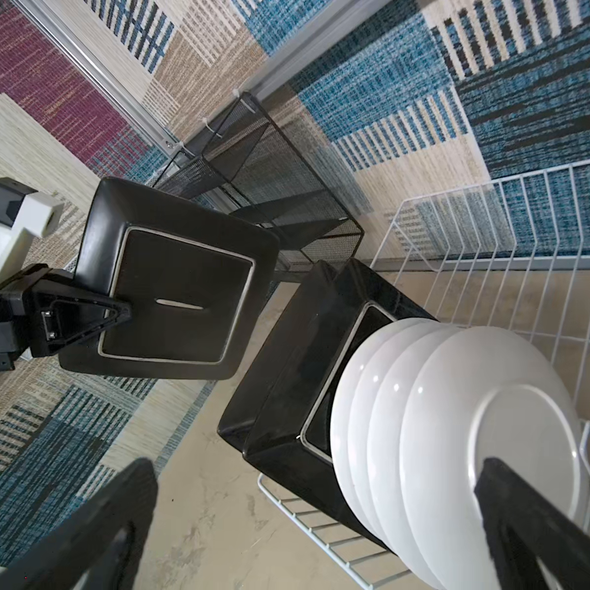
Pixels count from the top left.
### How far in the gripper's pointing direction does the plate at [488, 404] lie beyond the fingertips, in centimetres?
12.8 centimetres

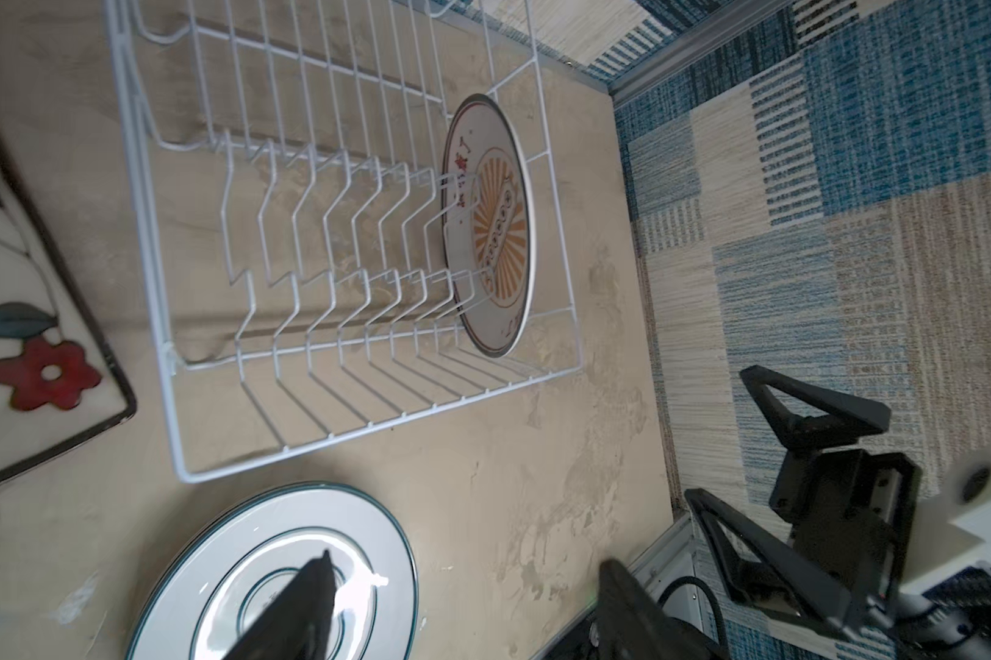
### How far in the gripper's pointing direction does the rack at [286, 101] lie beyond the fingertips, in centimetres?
34.4 centimetres

